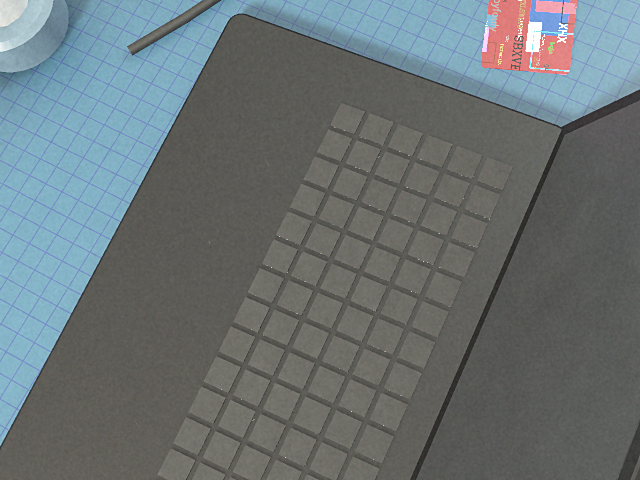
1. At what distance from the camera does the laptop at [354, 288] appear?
60.0 centimeters.
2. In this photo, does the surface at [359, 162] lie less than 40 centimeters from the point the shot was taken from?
No.
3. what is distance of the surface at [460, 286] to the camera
59.2 centimeters.
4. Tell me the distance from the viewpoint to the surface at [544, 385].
47.0 centimeters.
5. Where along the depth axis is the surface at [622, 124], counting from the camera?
53.4 centimeters.
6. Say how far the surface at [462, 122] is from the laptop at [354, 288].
12.0 centimeters.
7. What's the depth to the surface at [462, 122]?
62.4 centimeters.
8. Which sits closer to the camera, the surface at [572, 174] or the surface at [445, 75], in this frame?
The surface at [572, 174].
